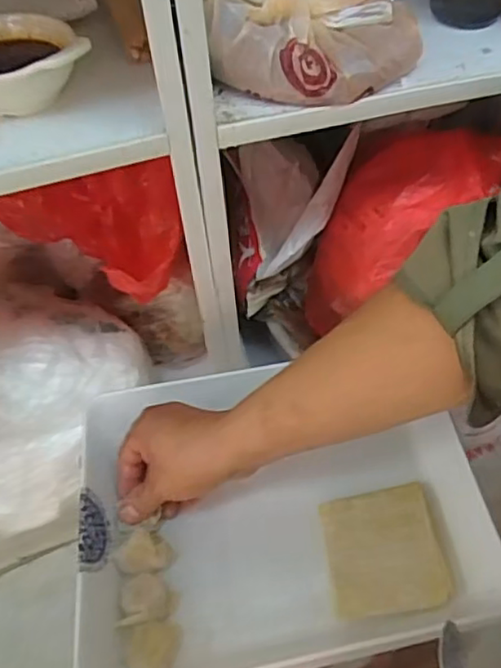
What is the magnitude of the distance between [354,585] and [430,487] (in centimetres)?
10.8

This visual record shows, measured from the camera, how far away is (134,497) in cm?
53.7

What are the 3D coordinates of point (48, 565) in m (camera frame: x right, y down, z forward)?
(-0.246, 0.286, 0.846)

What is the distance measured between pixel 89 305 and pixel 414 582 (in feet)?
1.654

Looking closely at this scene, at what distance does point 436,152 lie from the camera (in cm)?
66.7

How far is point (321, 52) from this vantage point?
0.465 meters

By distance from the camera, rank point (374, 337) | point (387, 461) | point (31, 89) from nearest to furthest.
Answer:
1. point (374, 337)
2. point (31, 89)
3. point (387, 461)

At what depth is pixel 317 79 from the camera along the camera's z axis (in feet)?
1.525

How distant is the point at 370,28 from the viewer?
49.3 cm

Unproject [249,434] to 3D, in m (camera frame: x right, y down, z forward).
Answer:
(0.002, 0.070, 0.454)

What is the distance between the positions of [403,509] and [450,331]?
0.835 ft

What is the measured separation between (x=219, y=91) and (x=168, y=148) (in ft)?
0.236

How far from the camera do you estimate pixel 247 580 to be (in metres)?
0.529

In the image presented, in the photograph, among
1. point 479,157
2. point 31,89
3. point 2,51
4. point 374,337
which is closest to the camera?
point 374,337

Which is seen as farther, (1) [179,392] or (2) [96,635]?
(1) [179,392]

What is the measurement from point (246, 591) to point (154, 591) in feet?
0.235

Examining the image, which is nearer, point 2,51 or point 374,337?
point 374,337

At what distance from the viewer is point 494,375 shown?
1.181 feet

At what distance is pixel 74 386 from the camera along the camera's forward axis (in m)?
0.709

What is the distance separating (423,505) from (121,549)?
253mm

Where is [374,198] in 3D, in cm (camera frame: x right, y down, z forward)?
(13.6, -14.7, 66.5)

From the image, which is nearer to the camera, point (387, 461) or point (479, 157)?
point (387, 461)

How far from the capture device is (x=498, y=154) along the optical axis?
64.3 cm
